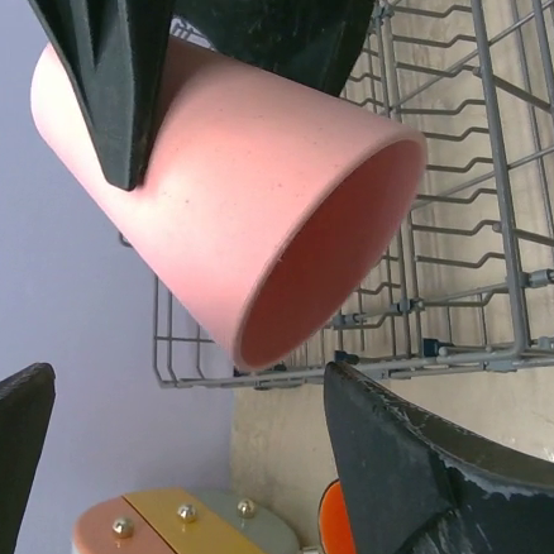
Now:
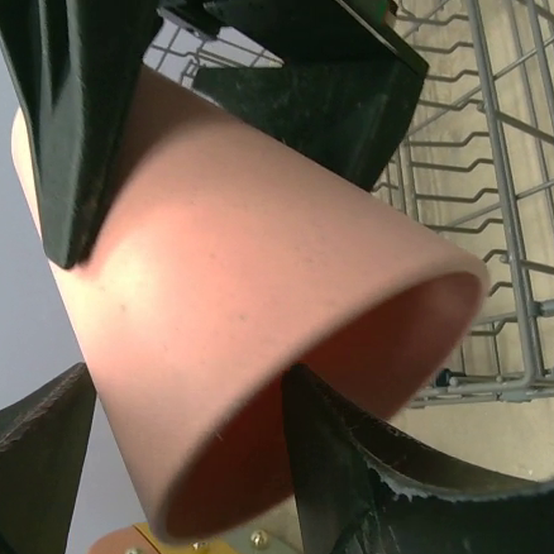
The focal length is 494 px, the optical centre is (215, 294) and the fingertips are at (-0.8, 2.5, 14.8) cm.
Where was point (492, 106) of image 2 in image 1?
[488, 71]
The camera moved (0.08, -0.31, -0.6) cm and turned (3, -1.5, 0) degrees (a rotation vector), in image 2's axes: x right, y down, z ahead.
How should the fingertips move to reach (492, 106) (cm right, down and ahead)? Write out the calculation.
In image 1: (488, 71)
Lens distortion: small
With the camera's turn undone = (488, 71) rotated by (-3, 1.5, 0) degrees = (499, 98)
Parallax in y = 98 - 106 = -8 px, too small to triangulate
Estimated depth ~ 27.9 cm
Right of the camera ~ 15.9 cm
Down from the camera ~ -10.7 cm
Offset = (right, down, depth) - fingertips = (15.9, -10.7, 27.9) - (-0.8, 2.5, 14.8) = (16.7, -13.2, 13.1) cm
Between the fingers? no
